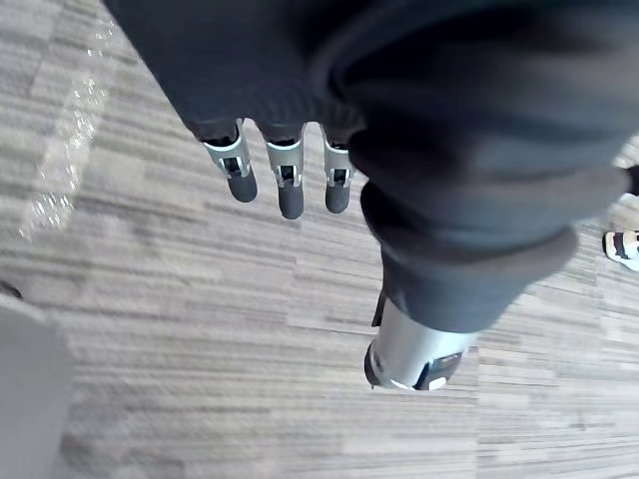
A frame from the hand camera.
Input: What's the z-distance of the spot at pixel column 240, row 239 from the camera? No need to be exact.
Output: That's 54 centimeters.
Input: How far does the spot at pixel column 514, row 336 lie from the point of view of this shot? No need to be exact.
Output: Around 75 centimeters.
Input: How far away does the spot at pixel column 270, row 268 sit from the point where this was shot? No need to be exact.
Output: That's 55 centimeters.
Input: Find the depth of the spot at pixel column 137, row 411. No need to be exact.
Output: It's roughly 45 centimeters from the lens.
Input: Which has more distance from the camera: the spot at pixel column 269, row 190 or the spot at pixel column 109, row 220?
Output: The spot at pixel column 269, row 190 is the farther one.
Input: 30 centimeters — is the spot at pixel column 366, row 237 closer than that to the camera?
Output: no
